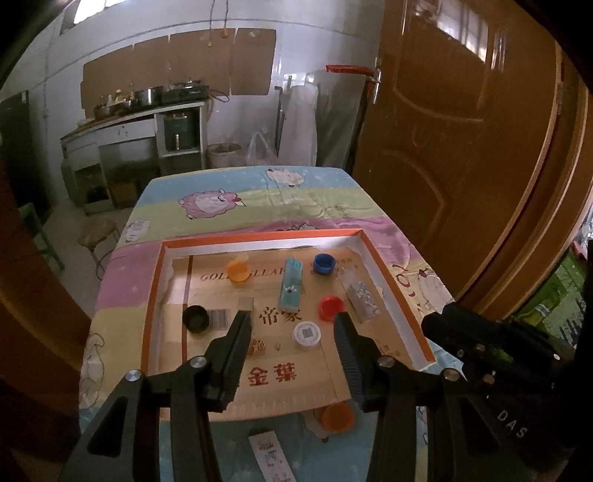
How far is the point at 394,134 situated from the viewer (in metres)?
0.744

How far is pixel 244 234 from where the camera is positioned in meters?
0.306

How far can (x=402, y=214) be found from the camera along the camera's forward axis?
2.547 ft

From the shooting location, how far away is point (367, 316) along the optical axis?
0.831 feet

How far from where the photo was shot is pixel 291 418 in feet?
0.577

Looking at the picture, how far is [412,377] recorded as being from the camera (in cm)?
6.8

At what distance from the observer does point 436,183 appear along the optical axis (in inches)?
22.97

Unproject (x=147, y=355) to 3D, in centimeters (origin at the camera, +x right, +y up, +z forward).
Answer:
(-14.7, -9.6, 17.9)

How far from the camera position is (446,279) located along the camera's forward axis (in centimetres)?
58.2

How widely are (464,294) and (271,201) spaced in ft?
2.012

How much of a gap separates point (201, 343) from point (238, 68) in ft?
6.724

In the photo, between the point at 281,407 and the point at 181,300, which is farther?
the point at 181,300

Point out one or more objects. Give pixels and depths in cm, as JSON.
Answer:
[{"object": "light blue tube", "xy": [291, 284], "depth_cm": 27.3}, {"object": "orange cap", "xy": [237, 271], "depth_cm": 28.4}, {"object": "brown door", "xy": [463, 148], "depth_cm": 44.6}, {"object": "red cap", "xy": [331, 308], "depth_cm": 25.8}, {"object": "kitchen counter", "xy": [130, 122], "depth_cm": 100.6}, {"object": "white strip", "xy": [269, 452], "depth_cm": 14.4}]

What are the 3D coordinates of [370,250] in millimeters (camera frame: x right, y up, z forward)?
(114, 13, 326)

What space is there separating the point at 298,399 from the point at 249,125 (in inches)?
80.54

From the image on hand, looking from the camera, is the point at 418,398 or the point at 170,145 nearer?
the point at 418,398

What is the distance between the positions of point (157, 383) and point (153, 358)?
164mm

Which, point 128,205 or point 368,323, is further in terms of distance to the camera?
point 128,205
